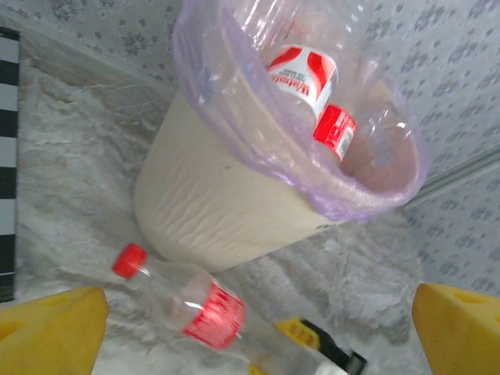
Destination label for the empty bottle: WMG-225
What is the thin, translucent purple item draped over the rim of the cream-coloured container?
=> It is a plastic liner bag.
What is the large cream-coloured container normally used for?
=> It is normally used for collecting rubbish.
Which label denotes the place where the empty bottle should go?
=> The empty bottle should go to the place labelled WMG-225.
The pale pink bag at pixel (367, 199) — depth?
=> About 0.231 metres.
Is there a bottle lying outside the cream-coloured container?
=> Yes, there is.
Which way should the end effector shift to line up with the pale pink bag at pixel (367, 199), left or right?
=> Right.
